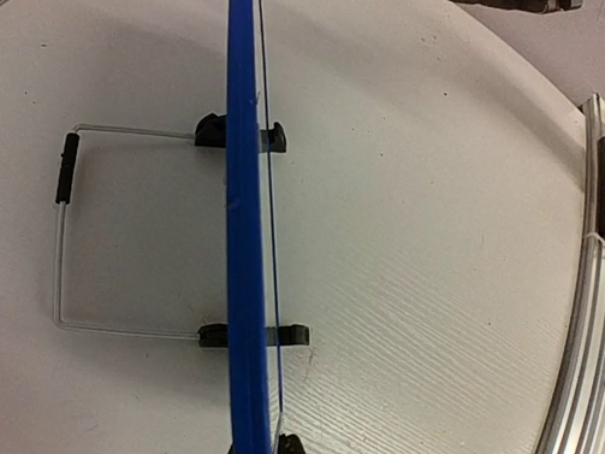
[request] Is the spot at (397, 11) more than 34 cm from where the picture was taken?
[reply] yes
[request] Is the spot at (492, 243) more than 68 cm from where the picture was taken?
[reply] no
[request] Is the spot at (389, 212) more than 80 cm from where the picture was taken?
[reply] no
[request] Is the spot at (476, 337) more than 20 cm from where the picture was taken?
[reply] yes
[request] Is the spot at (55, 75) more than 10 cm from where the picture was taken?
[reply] yes
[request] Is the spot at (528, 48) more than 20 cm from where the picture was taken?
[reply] yes
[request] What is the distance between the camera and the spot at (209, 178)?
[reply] about 31.0 cm
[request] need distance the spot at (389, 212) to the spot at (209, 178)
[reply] about 15.3 cm
